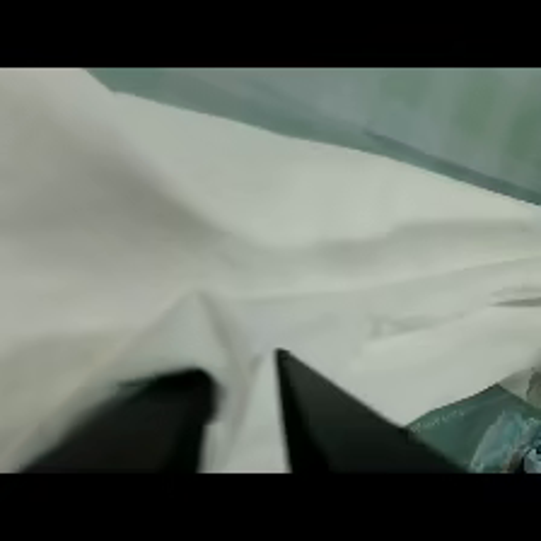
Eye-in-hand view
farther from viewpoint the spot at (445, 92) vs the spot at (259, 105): spot at (445, 92)
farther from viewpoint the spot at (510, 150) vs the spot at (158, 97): spot at (510, 150)
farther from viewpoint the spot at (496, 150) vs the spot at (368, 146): spot at (496, 150)
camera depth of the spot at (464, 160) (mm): 352
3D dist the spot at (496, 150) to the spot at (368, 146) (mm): 141
